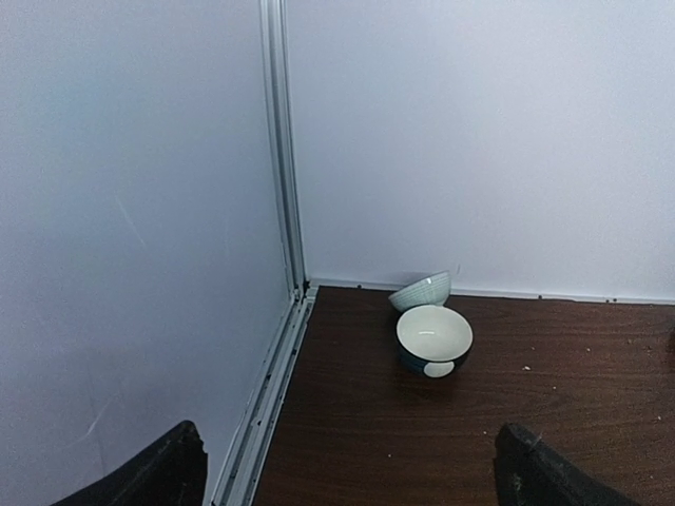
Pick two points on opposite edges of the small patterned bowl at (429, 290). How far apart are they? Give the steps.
True size ≈ 9.8 cm
Edges: (395, 307), (450, 284)
Size in the image = √((450 − 395)² + (307 − 284)²) = 60 px
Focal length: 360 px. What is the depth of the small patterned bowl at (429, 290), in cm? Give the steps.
Depth = focal length × true size ÷ size in the image = 360 × 9.8 ÷ 60 = 58.8 cm
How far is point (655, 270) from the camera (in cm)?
58.0
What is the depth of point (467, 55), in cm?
45.1
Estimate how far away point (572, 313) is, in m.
0.58
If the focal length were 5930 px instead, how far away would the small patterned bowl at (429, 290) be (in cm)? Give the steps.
Depth = focal length × true size ÷ size in the image = 5930 × 9.8 ÷ 60 = 968.6 cm
